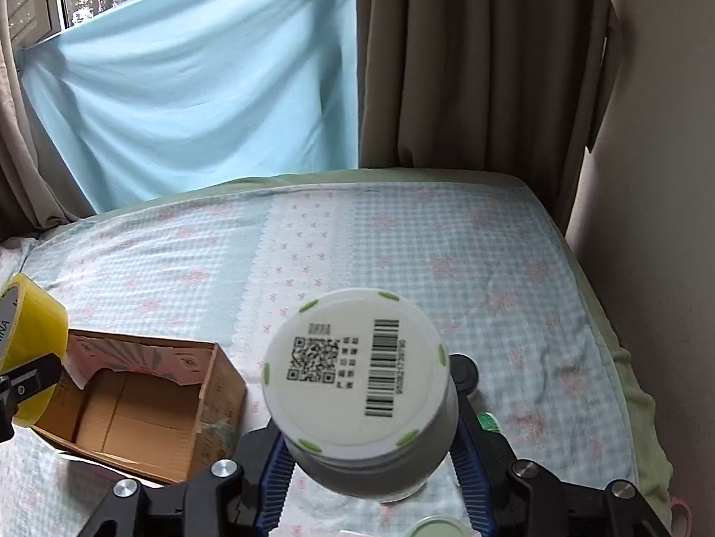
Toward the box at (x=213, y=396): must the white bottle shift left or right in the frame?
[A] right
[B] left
B
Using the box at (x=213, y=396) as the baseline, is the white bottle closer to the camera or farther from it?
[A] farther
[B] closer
B
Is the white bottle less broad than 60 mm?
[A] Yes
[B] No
A
